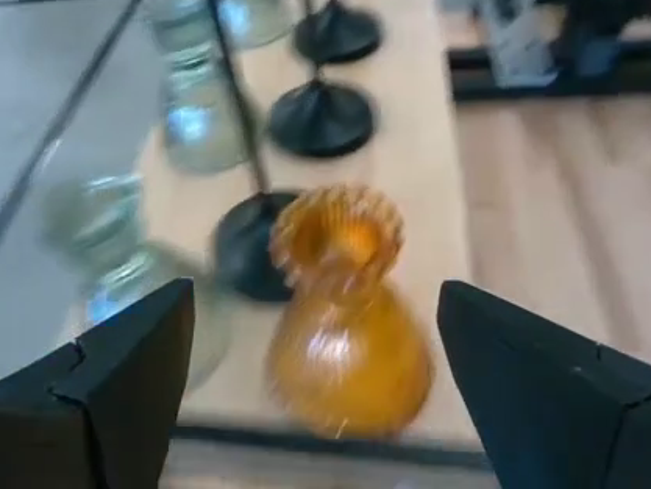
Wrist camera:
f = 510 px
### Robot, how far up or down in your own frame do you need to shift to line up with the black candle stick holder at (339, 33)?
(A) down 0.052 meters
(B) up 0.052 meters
(B)

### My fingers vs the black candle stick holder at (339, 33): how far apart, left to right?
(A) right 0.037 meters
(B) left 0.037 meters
(A)

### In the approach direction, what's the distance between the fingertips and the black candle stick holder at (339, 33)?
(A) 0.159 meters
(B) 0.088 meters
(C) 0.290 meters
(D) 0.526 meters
(C)

